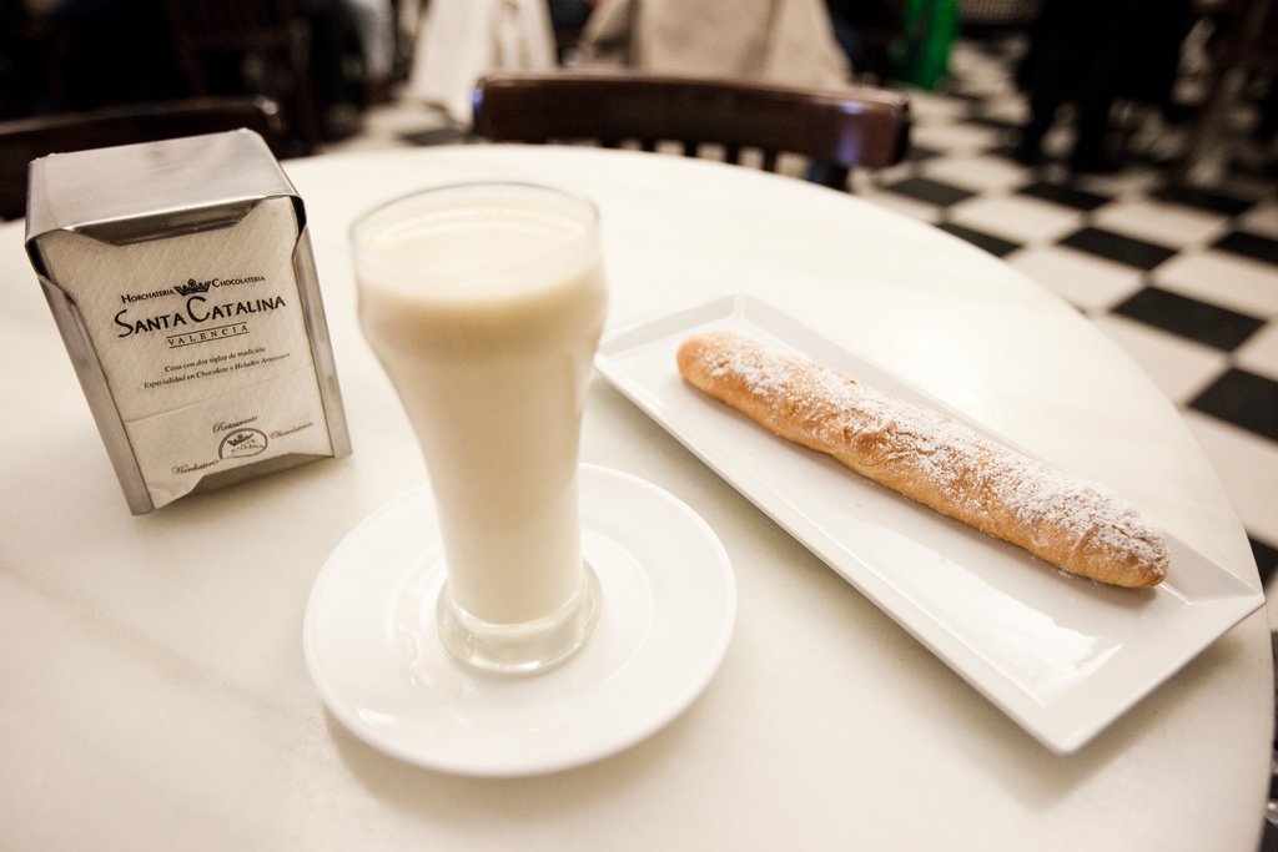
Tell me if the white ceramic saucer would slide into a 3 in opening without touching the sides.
no

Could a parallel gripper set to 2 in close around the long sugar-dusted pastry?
yes

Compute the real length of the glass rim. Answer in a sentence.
I'd guess 2.8 in.

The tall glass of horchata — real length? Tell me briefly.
Somewhere around 6.0 in.

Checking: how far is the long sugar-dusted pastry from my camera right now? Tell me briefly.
Roughly 15.6 in.

